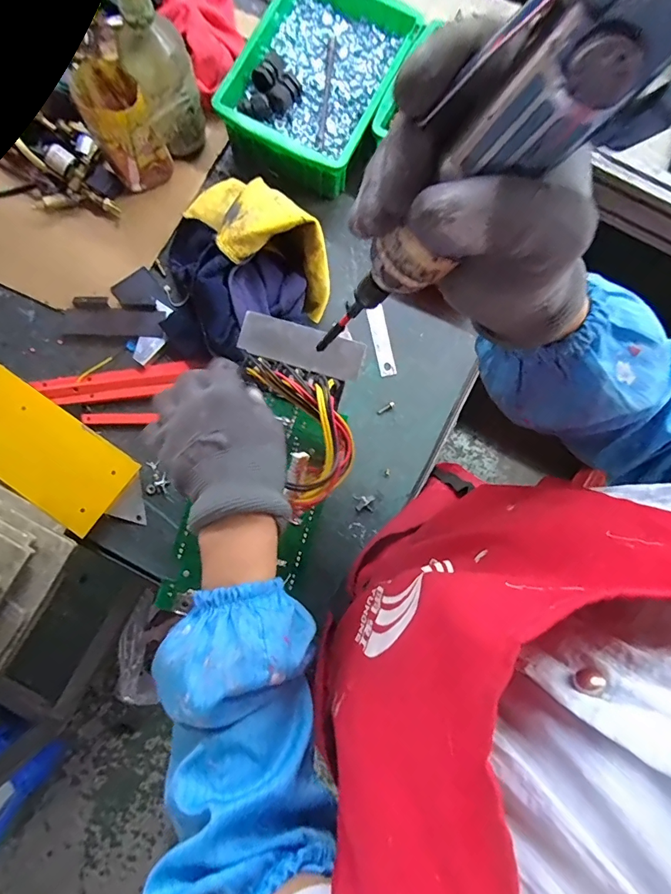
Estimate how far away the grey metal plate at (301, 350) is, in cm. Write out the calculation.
Endpoints: (240, 329), (361, 364)
Physical size: about 12.5 cm
Size in pixels = sqrt((361 - 240)^2 + (364 - 329)^2) = 126 px
Focal length: about 440 px
Distance from the camera = focal length * physical size / size in pixels = 440 * 12.5 / 126 = 43.7 cm
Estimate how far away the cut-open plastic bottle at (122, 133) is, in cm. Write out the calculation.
Endpoints: (85, 58), (155, 188)
Physical size: about 17.6 cm
Size in pixels = sqrt((155 - 85)^2 + (188 - 58)^2) = 148 px
Distance from the camera = focal length * physical size / size in pixels = 440 * 17.6 / 148 = 52.3 cm
